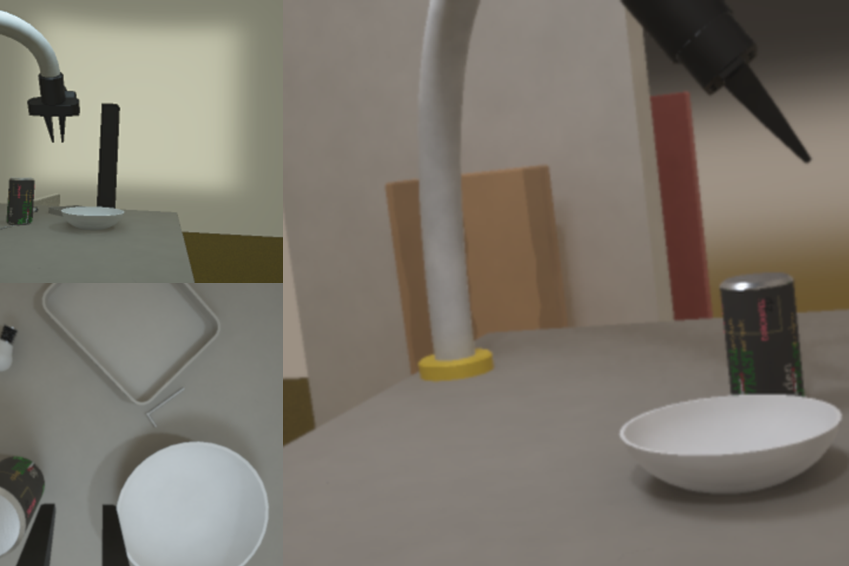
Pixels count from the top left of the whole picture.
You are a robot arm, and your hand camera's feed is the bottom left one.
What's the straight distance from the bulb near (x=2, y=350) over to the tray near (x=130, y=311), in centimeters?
roughly 14.4 cm
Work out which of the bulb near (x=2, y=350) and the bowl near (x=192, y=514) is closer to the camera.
the bulb
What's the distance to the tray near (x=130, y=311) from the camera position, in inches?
roughly 13.7 in
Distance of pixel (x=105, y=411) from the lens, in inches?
roughly 14.0 in
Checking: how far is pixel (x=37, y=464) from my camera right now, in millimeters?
roughly 347 mm
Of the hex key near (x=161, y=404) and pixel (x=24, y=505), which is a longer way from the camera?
the hex key near (x=161, y=404)
